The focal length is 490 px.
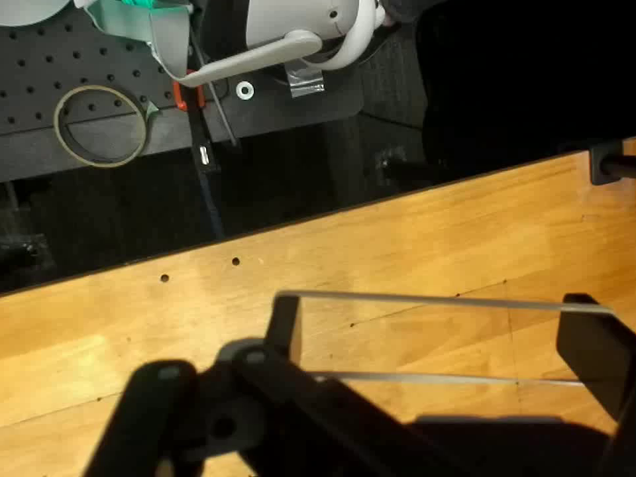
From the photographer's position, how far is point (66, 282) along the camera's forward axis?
21.19 inches

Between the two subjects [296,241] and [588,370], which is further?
[296,241]

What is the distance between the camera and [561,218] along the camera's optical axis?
0.617 meters

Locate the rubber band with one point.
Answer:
(444, 299)

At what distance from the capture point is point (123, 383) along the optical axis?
0.572 meters

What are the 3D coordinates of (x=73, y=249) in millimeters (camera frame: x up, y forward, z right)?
(-29, 1327, -648)

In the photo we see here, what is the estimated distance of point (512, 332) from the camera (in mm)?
644

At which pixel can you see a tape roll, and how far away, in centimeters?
[101,163], 53.1 centimeters

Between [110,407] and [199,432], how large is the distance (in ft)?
1.749

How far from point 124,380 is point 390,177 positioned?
3.299ft

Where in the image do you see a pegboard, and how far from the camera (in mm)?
[20,149], 517 mm

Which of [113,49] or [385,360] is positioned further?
[385,360]

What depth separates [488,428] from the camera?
0.092 m

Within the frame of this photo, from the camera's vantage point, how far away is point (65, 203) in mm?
1301

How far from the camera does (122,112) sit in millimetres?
525

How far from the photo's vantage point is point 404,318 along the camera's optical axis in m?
0.613

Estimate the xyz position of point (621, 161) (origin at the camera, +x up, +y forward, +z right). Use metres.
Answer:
(0.095, 0.589, 0.377)

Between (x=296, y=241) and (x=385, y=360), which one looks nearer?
(x=296, y=241)

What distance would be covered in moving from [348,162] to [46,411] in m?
1.001

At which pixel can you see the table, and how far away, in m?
(377, 239), 0.584 m

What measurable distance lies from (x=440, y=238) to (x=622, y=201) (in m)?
0.257
